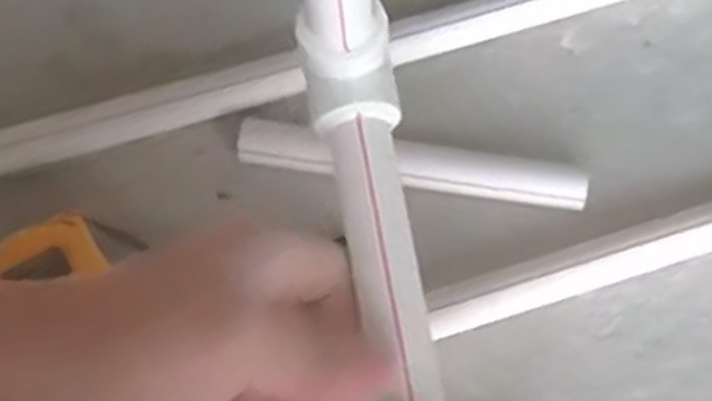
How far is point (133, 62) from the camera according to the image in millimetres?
623

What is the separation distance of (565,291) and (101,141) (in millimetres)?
275

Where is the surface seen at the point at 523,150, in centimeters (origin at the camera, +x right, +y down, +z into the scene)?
(9.7, -2.9, 58.5)

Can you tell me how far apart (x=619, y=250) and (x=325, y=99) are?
0.715 ft

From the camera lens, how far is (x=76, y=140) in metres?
0.587

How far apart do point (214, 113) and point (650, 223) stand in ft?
0.835

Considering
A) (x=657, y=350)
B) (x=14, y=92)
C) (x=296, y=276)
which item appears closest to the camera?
(x=296, y=276)

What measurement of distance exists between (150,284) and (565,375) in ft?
0.936

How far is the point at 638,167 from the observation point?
1.876 feet

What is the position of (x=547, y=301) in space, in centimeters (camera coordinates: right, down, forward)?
(10.2, 5.4, 54.2)

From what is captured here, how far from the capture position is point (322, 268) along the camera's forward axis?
38.3cm

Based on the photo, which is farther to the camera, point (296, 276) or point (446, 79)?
point (446, 79)

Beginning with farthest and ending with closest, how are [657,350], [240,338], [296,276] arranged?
[657,350], [296,276], [240,338]

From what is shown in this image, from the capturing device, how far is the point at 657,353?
55.3 cm

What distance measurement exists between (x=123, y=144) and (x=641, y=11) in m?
0.321

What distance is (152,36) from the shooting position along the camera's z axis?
62.9 cm

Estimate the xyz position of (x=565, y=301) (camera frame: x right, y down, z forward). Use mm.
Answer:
(115, 55, 555)

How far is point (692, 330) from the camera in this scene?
0.553 meters

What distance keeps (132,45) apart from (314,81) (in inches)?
10.02

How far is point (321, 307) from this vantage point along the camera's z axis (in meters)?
0.397

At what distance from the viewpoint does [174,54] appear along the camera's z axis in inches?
24.46

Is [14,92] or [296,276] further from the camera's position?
[14,92]
